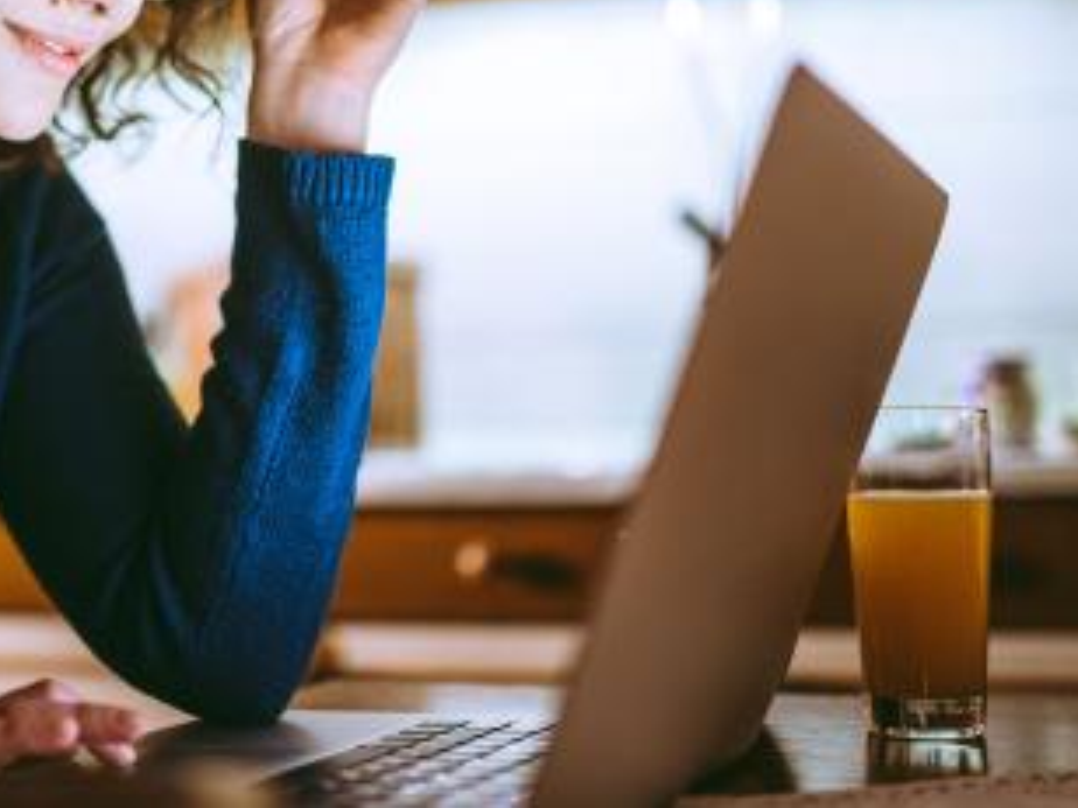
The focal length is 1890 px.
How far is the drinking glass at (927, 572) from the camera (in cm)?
78.2
